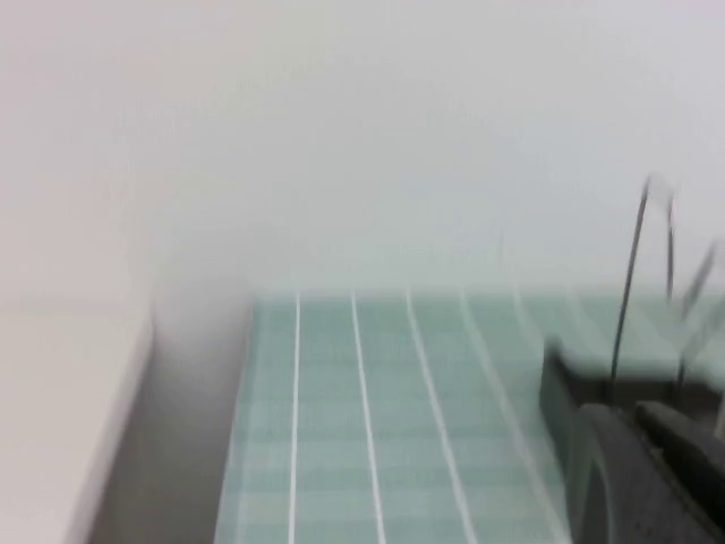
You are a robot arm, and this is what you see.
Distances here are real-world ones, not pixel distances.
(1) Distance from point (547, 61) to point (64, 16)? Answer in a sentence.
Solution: Point (547, 61) lies at a distance from point (64, 16) of about 35.6 cm.
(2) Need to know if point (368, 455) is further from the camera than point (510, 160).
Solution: no
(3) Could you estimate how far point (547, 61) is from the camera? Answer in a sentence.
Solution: Relative to the camera, point (547, 61) sits at a depth of 53.0 cm.
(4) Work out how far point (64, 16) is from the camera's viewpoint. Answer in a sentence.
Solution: The camera sees point (64, 16) at a depth of 48.5 cm.
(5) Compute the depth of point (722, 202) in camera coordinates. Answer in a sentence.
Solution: Point (722, 202) sits 59.6 cm from the camera.
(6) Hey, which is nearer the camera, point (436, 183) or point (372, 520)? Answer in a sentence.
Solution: Looking at point (436, 183) and point (372, 520), the camera sits closer to point (372, 520).
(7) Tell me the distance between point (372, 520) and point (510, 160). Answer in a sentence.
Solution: The straight-line distance between point (372, 520) and point (510, 160) is 31.6 cm.
